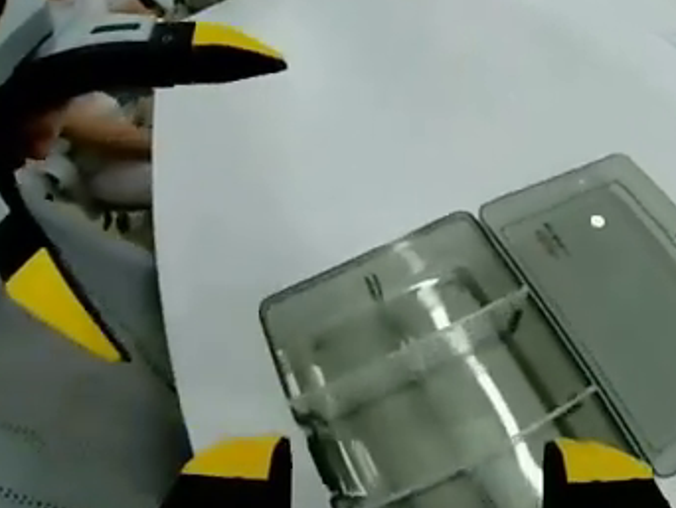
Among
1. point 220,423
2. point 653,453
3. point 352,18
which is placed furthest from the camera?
point 352,18

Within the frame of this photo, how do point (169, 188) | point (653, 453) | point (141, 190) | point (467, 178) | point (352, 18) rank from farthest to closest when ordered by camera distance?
1. point (141, 190)
2. point (352, 18)
3. point (169, 188)
4. point (467, 178)
5. point (653, 453)

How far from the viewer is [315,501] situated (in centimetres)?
18.5

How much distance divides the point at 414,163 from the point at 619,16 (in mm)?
358

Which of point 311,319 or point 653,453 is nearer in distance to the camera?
point 653,453

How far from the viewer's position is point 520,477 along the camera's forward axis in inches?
6.43

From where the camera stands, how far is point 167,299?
0.911ft

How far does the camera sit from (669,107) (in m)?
0.263

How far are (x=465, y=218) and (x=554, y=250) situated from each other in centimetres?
5.1

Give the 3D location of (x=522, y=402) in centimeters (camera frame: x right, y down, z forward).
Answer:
(8.9, 7.4, 18.3)

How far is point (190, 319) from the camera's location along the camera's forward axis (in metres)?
0.263

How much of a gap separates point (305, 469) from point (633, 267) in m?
0.202

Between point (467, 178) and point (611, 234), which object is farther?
point (467, 178)

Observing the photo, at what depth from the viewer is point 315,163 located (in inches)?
12.27

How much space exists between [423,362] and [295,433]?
0.078 meters

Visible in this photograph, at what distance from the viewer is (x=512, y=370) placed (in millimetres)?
193

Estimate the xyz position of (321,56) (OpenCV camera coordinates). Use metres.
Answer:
(-0.024, -0.205, 0.403)

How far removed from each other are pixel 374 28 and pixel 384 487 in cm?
43.3

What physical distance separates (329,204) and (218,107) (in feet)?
0.647

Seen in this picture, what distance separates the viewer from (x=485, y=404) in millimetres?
188

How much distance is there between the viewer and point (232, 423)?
21.8cm

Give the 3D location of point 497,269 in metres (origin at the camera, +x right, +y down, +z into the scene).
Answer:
(0.078, 0.008, 0.196)

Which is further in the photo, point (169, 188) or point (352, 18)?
point (352, 18)
